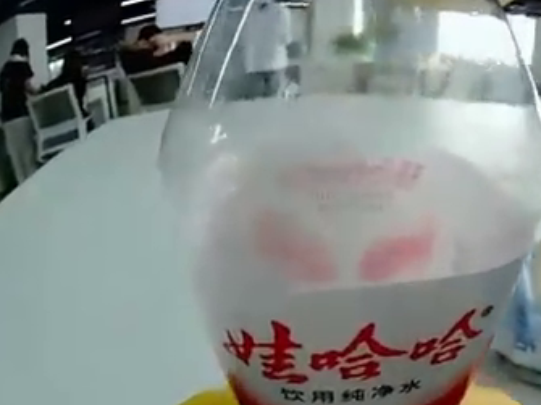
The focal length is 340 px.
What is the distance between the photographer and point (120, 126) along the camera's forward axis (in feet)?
2.522

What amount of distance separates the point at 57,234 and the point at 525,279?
39.4 centimetres

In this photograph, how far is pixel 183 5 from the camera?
2.806 meters

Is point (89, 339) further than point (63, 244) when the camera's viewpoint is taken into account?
No

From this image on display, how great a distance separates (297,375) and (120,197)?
1.172 feet

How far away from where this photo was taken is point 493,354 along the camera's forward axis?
0.431 ft

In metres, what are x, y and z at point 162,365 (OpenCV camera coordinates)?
(-0.059, 0.080, 0.155)

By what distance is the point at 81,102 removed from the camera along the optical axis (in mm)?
2477

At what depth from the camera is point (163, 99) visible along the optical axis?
238.0 cm

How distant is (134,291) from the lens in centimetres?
21.1

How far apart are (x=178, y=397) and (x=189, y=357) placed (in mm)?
25

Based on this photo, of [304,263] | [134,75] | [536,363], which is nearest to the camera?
[304,263]

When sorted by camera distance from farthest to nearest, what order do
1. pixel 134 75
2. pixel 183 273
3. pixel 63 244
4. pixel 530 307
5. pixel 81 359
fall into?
pixel 134 75 → pixel 63 244 → pixel 183 273 → pixel 81 359 → pixel 530 307

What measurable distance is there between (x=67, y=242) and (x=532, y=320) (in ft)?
1.186

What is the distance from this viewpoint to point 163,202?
0.333 metres

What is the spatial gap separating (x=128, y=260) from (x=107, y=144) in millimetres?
460

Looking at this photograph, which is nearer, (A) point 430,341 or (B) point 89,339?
(A) point 430,341

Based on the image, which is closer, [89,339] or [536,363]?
[536,363]

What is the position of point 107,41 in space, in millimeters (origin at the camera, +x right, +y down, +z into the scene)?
(-1797, -1727, 3069)

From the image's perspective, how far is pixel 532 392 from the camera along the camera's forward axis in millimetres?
106

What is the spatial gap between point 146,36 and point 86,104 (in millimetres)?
1189

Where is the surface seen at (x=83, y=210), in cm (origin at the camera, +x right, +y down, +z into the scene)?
(-21.1, 0.3, 34.3)

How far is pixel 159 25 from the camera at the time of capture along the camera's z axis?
282.6cm
